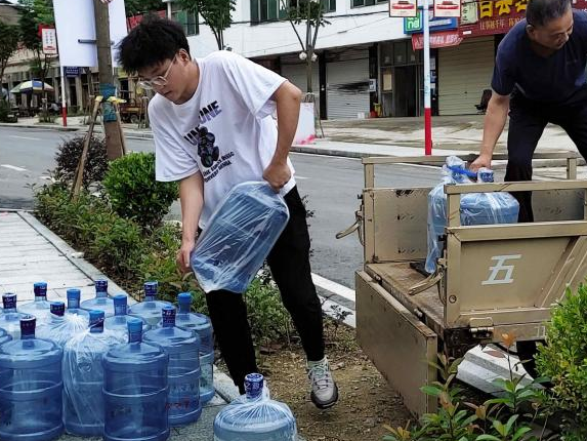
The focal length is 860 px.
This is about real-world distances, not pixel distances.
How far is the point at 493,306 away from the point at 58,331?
1.92 meters

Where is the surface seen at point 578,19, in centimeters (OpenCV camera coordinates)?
(139, -98, 404)

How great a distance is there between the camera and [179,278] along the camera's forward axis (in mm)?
5515

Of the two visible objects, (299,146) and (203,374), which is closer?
(203,374)

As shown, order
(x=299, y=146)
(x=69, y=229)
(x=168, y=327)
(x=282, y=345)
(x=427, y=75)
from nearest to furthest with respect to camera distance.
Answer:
(x=168, y=327)
(x=282, y=345)
(x=69, y=229)
(x=427, y=75)
(x=299, y=146)

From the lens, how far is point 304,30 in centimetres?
3776

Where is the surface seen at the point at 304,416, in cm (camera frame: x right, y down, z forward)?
(6, 91, 404)

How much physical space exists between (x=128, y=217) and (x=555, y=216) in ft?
15.5

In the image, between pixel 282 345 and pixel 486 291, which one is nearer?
pixel 486 291

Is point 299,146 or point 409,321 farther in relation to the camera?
point 299,146

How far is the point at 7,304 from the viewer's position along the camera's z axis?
398 cm

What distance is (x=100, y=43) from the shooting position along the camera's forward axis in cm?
935

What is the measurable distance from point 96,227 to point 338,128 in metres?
25.2

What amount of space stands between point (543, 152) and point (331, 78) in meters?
35.7

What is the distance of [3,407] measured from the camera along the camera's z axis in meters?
3.67

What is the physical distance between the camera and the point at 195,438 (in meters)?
3.70

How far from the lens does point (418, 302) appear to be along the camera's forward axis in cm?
351

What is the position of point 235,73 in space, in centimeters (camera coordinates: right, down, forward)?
(-23, -60, 351)

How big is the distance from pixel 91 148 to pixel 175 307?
7426mm

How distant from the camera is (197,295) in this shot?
5.22 m

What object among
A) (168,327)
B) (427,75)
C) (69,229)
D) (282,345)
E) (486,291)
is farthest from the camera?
(427,75)

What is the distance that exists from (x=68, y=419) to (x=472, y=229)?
1.93 metres

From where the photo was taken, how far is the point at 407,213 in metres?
4.40
